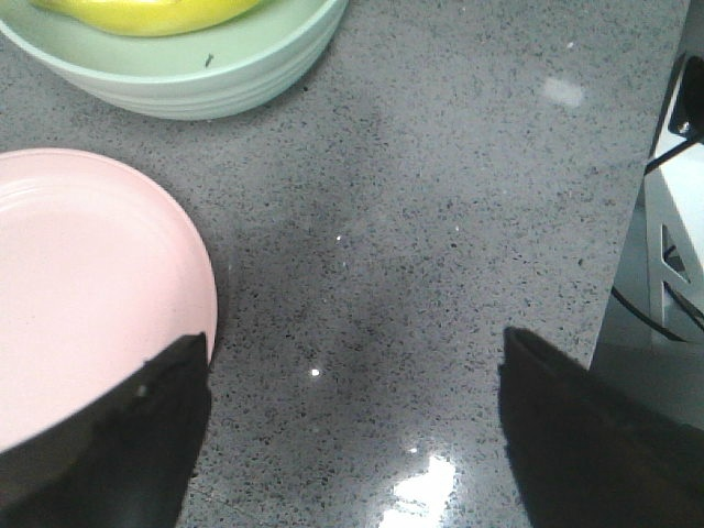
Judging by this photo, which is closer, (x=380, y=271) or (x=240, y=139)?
(x=380, y=271)

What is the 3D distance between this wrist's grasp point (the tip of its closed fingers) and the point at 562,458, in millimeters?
43

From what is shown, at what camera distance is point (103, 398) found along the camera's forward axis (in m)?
0.083

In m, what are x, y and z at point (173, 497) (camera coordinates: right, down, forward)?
(-0.032, 0.046, 0.098)

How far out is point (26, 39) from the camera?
255 mm

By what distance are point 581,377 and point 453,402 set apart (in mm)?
212

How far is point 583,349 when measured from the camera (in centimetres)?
30.4

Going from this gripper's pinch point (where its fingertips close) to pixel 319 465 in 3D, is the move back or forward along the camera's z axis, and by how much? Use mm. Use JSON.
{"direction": "forward", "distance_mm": 164}

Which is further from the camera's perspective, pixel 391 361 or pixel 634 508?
pixel 391 361

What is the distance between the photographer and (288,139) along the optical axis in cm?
33.6

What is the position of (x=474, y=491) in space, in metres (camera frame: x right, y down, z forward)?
(0.062, 0.128, 0.280)

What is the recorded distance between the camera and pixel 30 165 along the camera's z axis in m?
0.303

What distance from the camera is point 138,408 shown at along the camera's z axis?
3.23 inches

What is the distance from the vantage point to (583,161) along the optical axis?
0.337 meters

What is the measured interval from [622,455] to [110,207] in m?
0.297

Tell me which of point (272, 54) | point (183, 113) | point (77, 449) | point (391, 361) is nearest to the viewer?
point (77, 449)

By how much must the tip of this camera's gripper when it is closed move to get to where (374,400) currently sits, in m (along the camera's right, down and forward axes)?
(0.012, 0.052, 0.175)

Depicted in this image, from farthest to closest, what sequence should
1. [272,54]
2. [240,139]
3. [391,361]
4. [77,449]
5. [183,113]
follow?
[240,139] > [391,361] > [183,113] > [272,54] > [77,449]

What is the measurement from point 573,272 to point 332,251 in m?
0.140

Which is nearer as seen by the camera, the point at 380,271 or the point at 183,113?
the point at 183,113

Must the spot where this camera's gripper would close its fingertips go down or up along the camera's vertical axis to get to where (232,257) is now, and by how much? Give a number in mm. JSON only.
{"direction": "up", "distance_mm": 24}

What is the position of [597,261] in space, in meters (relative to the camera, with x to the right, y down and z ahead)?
(0.143, 0.011, 0.319)

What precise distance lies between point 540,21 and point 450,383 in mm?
247

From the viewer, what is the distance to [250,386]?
0.291m

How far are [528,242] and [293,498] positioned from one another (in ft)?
0.628

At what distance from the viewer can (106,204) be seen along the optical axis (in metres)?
0.309

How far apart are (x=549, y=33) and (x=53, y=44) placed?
0.979ft
